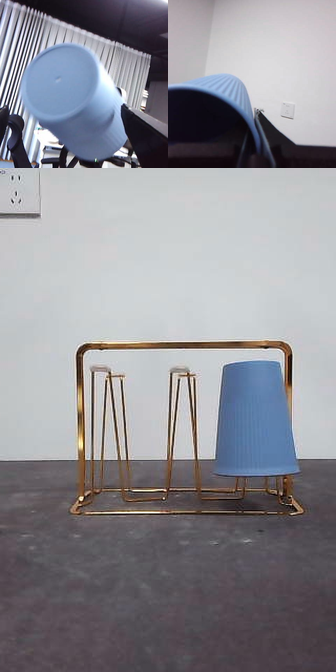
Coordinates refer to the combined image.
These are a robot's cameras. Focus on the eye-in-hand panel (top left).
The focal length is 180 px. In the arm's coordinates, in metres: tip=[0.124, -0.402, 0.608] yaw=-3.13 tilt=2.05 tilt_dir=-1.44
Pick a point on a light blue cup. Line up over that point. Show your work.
Light blue cup: at (70, 101)
Where the gripper would land: (59, 137)
Gap right in the picture ≈ 0.002 m
Gap up in the picture ≈ -0.021 m, after correcting for the viewing angle (in raw pixels, the point is above the landing spot)
Picture right, in the arm's axes = (cos(yaw), sin(yaw)) = (cos(-3.13), sin(-3.13)) = (-1.000, -0.012)
Picture up, in the arm's axes = (-sin(yaw), cos(yaw)) = (0.012, -1.000)
Move = gap right × picture right + gap up × picture up = 0.002 × (-1.000, -0.012) + (-0.021) × (0.012, -1.000) = (-0.002, 0.021) m
Goal = tip + move = (0.124, -0.402) + (-0.002, 0.021) = (0.122, -0.381) m
Length of the move = √((-0.002)² + 0.021²) = 0.021 m
Lined up before moving (within 0.02 m)? 0.021 ≥ 0.02, so no
